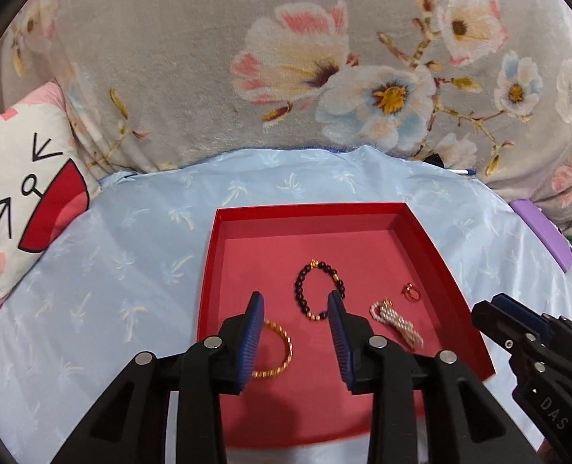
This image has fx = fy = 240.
<question>please estimate depth for pixel [113, 232]
Report lengths in centimetres.</question>
<answer>The estimated depth of pixel [113, 232] from the camera is 28.8 cm.</answer>
<question>please estimate depth for pixel [446, 315]
Report lengths in centimetres.</question>
<answer>The estimated depth of pixel [446, 315] from the camera is 19.8 cm.</answer>
<question>please estimate depth for pixel [181, 143]
Report lengths in centimetres.</question>
<answer>The estimated depth of pixel [181, 143] from the camera is 39.2 cm.</answer>
<question>please estimate depth for pixel [302, 120]
Report lengths in centimetres.</question>
<answer>The estimated depth of pixel [302, 120] from the camera is 38.0 cm.</answer>
<question>please estimate depth for pixel [304, 70]
Report lengths in centimetres.</question>
<answer>The estimated depth of pixel [304, 70] from the camera is 30.2 cm.</answer>
<question>please estimate depth for pixel [454, 76]
Report lengths in centimetres.</question>
<answer>The estimated depth of pixel [454, 76] from the camera is 27.0 cm.</answer>
<question>What's the depth to pixel [414, 255] in centimetres?</question>
<answer>Relative to the camera, pixel [414, 255] sits at a depth of 26.7 cm.</answer>
